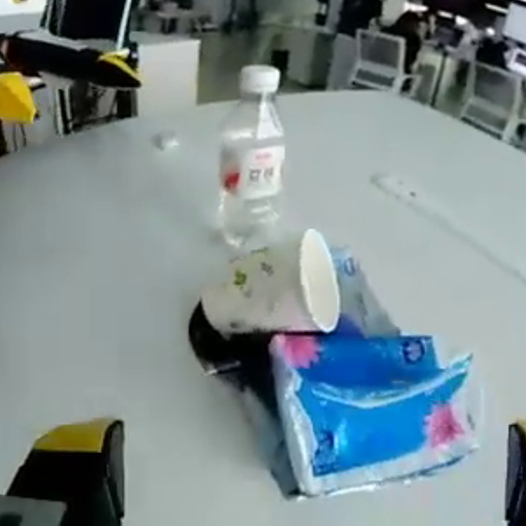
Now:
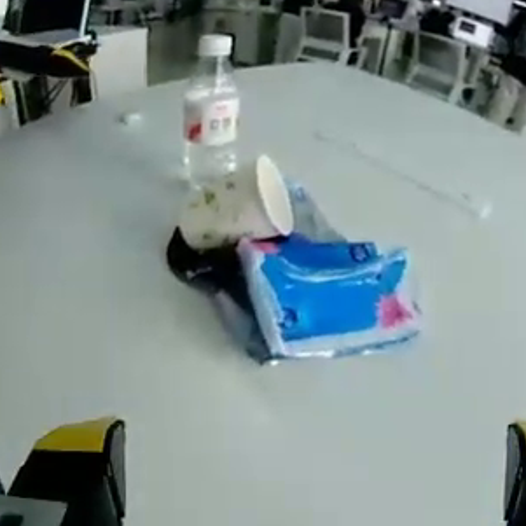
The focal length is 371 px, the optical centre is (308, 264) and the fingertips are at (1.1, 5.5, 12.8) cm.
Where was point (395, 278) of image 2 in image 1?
[452, 389]
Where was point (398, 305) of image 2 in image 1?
[451, 418]
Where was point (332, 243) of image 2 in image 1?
[383, 337]
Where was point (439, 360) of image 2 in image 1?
[492, 471]
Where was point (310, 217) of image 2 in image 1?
[359, 298]
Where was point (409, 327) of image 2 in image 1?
[462, 445]
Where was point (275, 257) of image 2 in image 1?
[312, 377]
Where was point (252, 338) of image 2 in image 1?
[279, 456]
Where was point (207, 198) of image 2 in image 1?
[237, 278]
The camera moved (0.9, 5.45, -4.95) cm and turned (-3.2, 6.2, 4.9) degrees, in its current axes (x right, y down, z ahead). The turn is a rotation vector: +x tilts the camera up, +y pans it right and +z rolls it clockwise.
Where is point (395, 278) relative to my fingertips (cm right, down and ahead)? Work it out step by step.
In image 1: (452, 389)
Lens distortion: too large to triangulate
Depth ≈ 29.6 cm
Right of the camera ≈ 7.1 cm
Down from the camera ≈ 1.1 cm
Offset = (right, down, depth) - fingertips = (7.1, 1.1, 29.6) - (1.1, 5.5, 12.8) = (6.0, -4.4, 16.8) cm
Between the fingers? no
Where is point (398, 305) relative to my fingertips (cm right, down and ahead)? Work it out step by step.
In image 1: (451, 418)
Lens distortion: too large to triangulate
Depth ≈ 29.7 cm
Right of the camera ≈ 7.4 cm
Down from the camera ≈ 3.4 cm
Offset = (right, down, depth) - fingertips = (7.4, 3.4, 29.7) - (1.1, 5.5, 12.8) = (6.3, -2.1, 16.9) cm
Between the fingers? no
